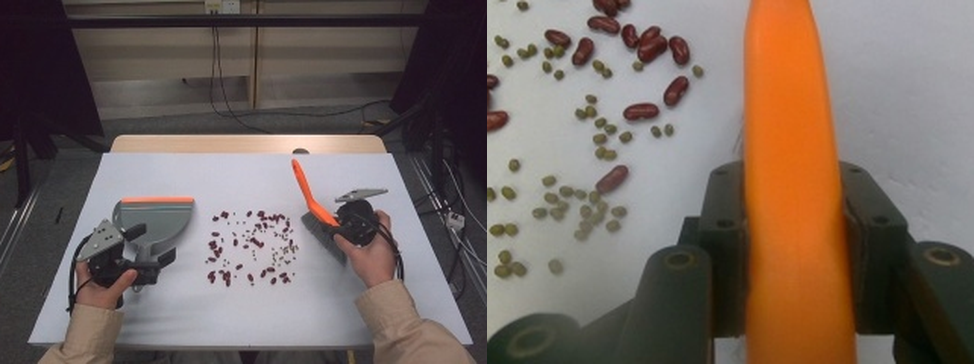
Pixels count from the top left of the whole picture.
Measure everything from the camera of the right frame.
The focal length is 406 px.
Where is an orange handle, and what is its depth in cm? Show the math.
Position in the image: (792, 134)
Edges: (744, 172), (837, 169)
Size in the image = sqrt((837 - 744)**2 + (172 - 169)**2) = 93 px
True size ~ 1.9 cm
Distance = focal length * true size / size in the image = 406 * 1.9 / 93 = 8.3 cm
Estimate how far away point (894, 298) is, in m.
0.073
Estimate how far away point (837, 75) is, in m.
0.188
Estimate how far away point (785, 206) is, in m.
0.078
